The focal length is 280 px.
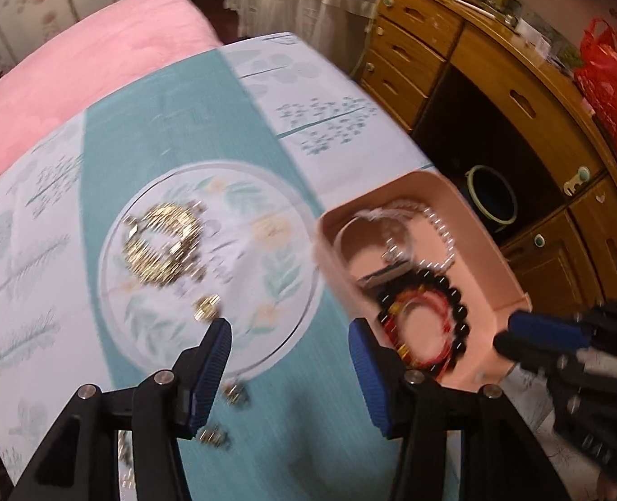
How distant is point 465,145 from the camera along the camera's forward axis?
3.447 ft

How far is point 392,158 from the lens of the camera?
0.278 m

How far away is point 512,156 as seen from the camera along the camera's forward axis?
32.81 inches

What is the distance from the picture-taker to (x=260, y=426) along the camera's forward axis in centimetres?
17.7

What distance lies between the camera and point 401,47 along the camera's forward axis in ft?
2.355

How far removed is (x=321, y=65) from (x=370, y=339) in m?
0.380

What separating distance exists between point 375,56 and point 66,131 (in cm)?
102.0

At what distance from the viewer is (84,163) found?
9.80 inches

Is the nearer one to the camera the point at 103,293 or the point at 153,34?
the point at 103,293

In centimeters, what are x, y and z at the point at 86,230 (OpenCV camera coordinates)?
(-22.9, -2.1, 21.9)

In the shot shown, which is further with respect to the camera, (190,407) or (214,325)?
(214,325)

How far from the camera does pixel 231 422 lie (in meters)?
0.176

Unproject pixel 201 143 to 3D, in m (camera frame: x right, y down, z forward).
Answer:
(-0.113, -0.116, 0.266)

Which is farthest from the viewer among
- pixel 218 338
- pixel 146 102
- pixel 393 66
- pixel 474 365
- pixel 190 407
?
pixel 393 66

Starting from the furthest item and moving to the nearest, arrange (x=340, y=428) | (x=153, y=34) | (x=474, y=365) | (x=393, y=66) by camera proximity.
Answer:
1. (x=393, y=66)
2. (x=153, y=34)
3. (x=474, y=365)
4. (x=340, y=428)

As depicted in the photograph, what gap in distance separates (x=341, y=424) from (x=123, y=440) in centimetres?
18.6

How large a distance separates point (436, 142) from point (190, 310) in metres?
1.119

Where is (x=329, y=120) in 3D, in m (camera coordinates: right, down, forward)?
(0.025, -0.148, 0.291)

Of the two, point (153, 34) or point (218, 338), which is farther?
point (153, 34)

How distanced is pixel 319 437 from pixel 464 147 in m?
1.285

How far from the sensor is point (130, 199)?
236mm

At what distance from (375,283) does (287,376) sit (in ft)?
0.315

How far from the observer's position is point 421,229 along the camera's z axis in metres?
0.247
